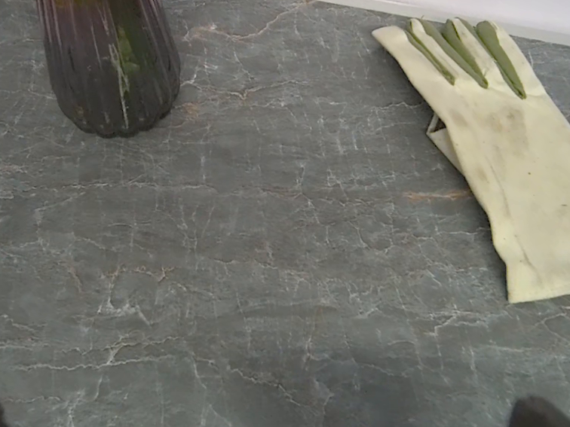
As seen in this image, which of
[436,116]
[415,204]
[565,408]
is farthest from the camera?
[436,116]

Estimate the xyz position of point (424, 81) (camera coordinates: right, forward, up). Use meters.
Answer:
(0.114, 0.419, 0.104)

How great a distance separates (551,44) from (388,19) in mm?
157

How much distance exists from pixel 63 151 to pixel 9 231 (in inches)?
2.77

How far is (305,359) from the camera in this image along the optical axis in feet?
1.128

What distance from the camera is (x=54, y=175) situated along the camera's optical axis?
380 mm

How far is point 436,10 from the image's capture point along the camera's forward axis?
1.657ft

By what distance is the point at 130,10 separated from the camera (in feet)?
1.048

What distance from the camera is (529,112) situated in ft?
1.443

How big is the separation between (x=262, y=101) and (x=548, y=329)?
10.31 inches

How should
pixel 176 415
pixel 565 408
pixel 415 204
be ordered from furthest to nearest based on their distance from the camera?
pixel 415 204 > pixel 565 408 > pixel 176 415

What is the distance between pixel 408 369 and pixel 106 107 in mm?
273

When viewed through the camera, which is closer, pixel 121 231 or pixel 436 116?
pixel 121 231

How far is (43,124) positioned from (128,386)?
0.687 ft

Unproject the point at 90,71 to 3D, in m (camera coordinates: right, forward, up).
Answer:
(-0.139, 0.344, 0.096)

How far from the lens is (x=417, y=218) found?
1.302 ft

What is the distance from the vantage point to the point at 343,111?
43.3 centimetres

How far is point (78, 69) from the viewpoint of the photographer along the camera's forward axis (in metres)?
0.343

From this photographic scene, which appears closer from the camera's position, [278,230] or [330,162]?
[278,230]

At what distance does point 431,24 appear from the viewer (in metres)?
0.479

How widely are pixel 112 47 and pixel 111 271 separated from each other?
0.146 meters

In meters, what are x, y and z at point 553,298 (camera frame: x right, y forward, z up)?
(0.185, 0.381, -0.052)
